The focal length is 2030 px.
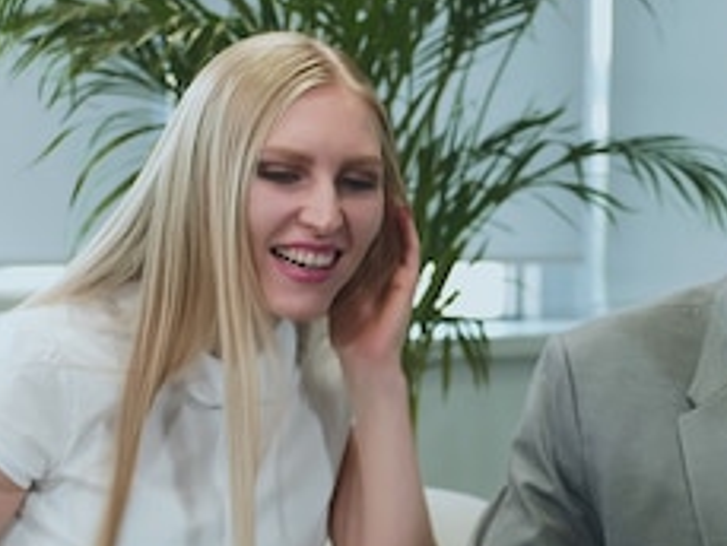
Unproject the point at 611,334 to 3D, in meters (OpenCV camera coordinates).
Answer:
(0.24, 0.06, 1.94)

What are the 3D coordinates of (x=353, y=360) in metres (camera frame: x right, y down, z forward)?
(-0.01, 0.09, 2.15)

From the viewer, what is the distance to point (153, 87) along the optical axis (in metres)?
3.39

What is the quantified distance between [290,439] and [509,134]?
141 cm

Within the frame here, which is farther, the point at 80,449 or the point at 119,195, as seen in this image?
the point at 119,195

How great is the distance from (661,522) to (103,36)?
1.65 metres

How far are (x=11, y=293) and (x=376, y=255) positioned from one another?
91.0 inches

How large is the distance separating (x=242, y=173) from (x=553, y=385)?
0.36 metres

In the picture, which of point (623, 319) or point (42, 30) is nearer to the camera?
point (623, 319)

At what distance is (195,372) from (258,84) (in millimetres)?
287

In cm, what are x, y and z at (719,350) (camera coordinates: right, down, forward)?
(33, 7, 189)

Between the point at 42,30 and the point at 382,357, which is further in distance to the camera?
the point at 42,30

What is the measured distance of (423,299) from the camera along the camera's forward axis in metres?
3.34

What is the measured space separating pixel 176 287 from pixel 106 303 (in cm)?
8

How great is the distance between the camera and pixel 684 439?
185cm

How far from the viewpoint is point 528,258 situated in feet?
16.9

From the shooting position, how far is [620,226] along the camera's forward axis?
5217 millimetres

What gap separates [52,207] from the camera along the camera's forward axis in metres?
4.51

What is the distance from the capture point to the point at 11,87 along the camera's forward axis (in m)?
4.38

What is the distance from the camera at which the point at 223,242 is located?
1.96 metres

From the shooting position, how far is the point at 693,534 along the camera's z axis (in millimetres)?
1827
